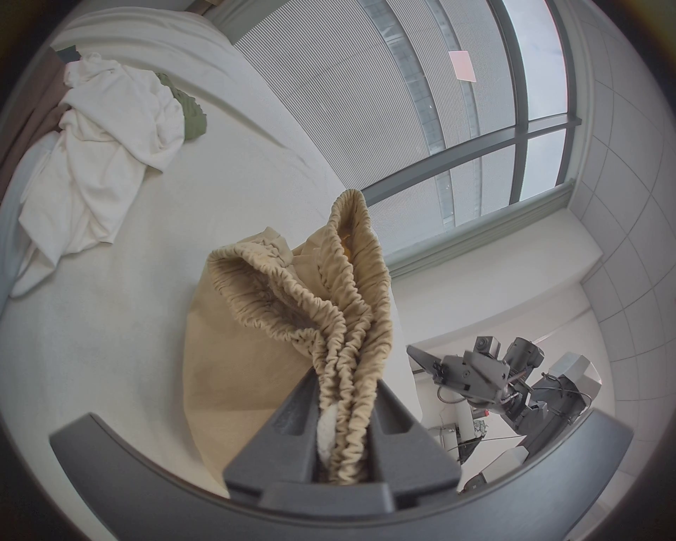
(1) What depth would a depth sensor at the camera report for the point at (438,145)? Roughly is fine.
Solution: From the viewpoint of this photo, the point at (438,145) is 1110mm away.
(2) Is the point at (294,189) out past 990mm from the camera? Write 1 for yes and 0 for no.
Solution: 0
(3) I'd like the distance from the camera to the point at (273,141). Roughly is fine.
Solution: From the viewpoint of this photo, the point at (273,141) is 450mm away.
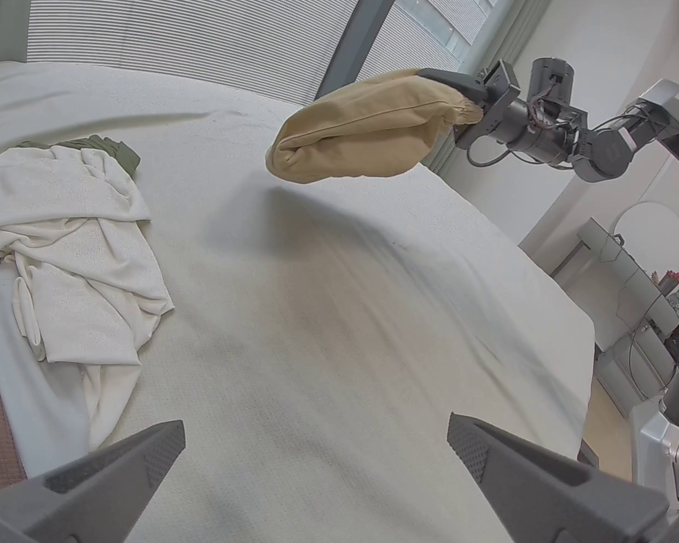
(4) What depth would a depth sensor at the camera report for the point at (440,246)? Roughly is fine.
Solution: From the viewpoint of this photo, the point at (440,246) is 562mm away.
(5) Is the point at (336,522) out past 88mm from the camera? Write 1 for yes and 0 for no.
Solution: 1
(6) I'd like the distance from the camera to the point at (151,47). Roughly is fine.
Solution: From the viewpoint of this photo, the point at (151,47) is 766mm away.
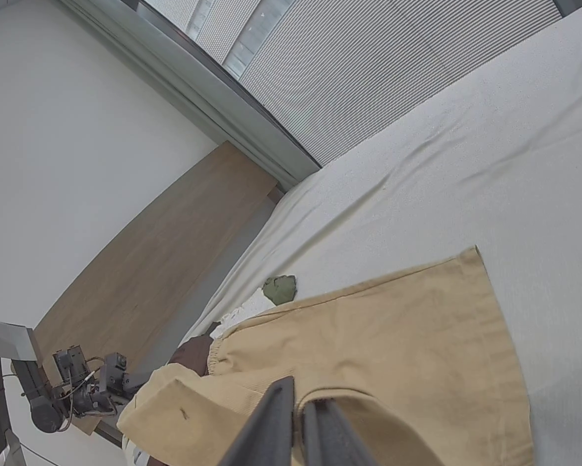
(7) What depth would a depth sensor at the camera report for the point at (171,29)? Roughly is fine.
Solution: From the viewpoint of this photo, the point at (171,29) is 1163mm away.
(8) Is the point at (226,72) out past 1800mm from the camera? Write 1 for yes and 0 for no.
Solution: 0
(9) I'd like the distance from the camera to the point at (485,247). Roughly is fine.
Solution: From the viewpoint of this photo, the point at (485,247) is 244mm away.
